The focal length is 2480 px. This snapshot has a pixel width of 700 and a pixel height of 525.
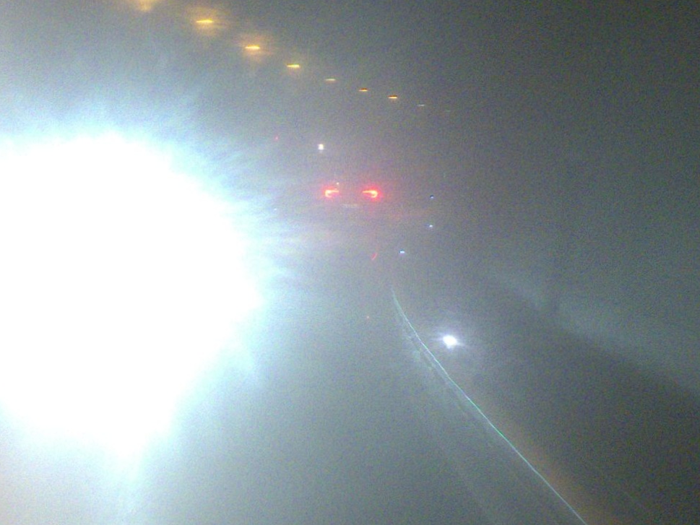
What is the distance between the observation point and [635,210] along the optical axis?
20335mm

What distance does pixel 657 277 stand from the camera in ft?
61.1

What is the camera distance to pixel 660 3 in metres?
18.5

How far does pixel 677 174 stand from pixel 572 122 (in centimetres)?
811

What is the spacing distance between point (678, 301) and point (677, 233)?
0.63 m

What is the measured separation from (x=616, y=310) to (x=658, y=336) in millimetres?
2679

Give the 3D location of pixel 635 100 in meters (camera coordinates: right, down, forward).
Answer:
(2.34, -1.32, 20.39)

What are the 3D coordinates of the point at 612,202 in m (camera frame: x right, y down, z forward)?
(2.31, -0.53, 21.89)

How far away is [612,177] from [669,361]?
5.07 metres

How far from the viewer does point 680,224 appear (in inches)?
692

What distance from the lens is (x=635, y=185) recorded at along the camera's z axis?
20594 millimetres

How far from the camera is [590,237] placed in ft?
79.6

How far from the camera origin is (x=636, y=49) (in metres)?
20.2

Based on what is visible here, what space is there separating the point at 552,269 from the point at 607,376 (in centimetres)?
822

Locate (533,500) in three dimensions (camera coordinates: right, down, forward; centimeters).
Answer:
(89, 115, 1218)

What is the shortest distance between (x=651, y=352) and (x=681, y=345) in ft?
3.54

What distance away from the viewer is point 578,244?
24.2m

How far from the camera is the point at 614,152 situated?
22117 mm
